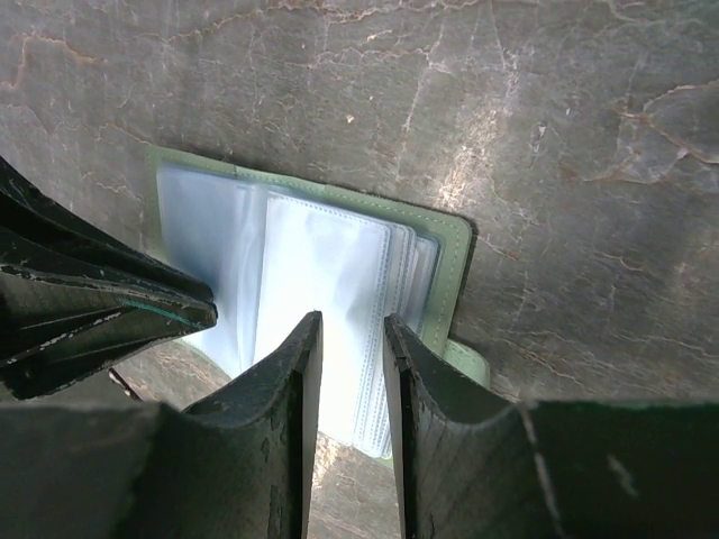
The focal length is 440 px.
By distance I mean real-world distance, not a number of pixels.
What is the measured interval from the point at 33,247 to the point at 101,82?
0.421 feet

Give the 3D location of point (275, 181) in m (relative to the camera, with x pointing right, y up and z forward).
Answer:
(-0.033, 0.037, 0.180)

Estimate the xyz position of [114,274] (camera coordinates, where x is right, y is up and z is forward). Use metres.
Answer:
(-0.096, -0.001, 0.172)

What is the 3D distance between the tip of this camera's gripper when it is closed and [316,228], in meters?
0.04

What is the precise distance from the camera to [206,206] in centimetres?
19.3

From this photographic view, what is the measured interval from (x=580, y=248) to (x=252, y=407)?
4.01 inches

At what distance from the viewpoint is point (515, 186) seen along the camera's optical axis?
0.436ft

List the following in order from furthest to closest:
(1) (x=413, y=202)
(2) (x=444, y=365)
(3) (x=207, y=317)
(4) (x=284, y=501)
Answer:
1. (3) (x=207, y=317)
2. (1) (x=413, y=202)
3. (2) (x=444, y=365)
4. (4) (x=284, y=501)

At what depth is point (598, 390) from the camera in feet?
0.43

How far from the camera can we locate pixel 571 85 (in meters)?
0.12

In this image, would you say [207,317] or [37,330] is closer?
[37,330]

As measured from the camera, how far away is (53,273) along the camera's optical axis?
0.15m

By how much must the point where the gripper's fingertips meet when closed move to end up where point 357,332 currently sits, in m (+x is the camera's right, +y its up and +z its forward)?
(0.002, -0.006, 0.016)

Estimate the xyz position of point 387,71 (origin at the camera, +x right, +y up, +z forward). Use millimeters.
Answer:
(10, 67, 147)

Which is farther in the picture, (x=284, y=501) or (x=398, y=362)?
(x=398, y=362)

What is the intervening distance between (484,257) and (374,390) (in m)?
0.06

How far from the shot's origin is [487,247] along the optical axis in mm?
141

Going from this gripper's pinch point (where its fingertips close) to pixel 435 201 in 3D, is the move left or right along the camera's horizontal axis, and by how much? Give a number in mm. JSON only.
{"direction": "right", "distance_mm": 28}

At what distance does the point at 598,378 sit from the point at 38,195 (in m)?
0.21

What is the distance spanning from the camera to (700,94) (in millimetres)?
106

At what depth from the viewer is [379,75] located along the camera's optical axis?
0.489ft

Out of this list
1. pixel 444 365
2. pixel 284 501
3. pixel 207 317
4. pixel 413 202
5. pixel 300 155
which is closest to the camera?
pixel 284 501

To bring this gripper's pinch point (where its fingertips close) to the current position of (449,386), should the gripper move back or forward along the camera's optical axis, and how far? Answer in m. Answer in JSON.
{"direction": "back", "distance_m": 0.064}

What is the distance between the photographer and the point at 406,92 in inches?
5.72

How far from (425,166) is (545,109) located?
40 millimetres

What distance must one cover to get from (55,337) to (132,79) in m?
0.13

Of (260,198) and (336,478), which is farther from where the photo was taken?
(336,478)
